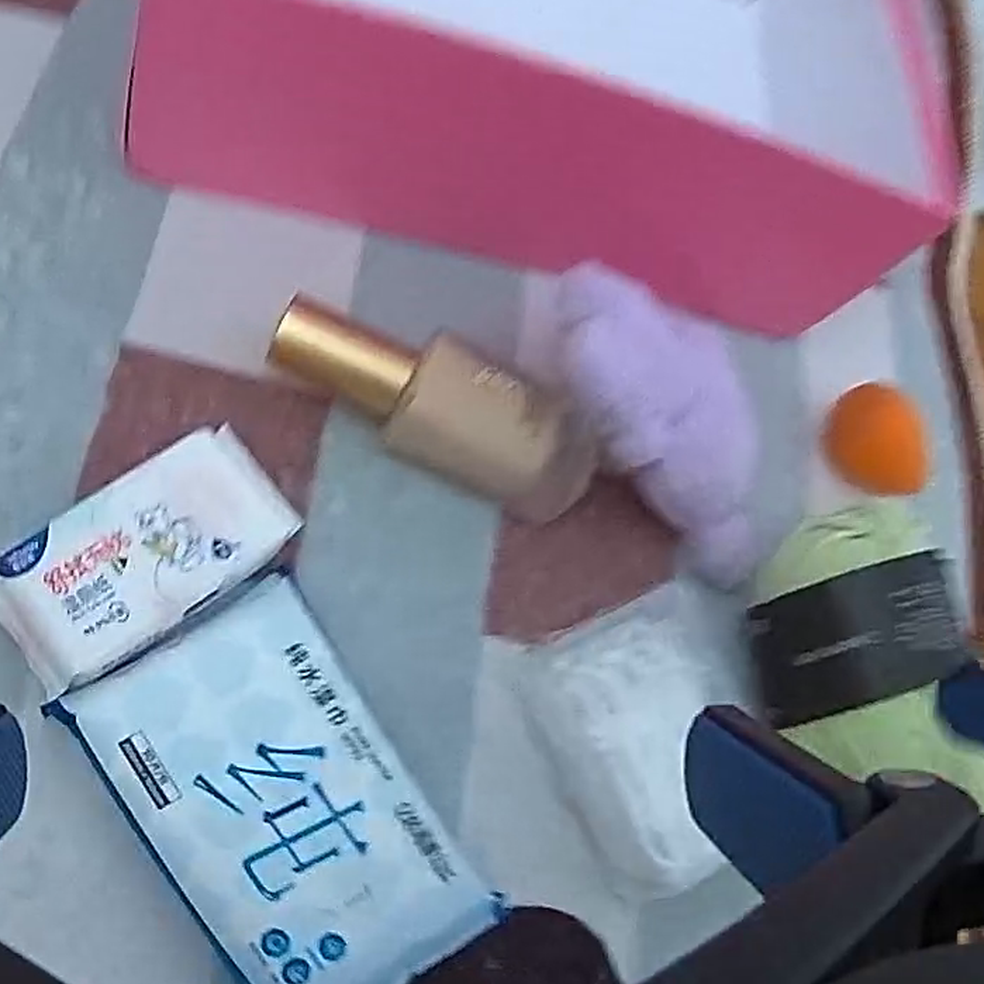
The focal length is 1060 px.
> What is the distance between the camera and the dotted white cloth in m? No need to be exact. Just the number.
no dotted white cloth in view
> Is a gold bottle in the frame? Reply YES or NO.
YES
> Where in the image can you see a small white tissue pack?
column 140, row 560
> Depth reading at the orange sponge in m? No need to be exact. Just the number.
0.37
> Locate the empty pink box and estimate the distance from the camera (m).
column 520, row 121, 0.31 meters
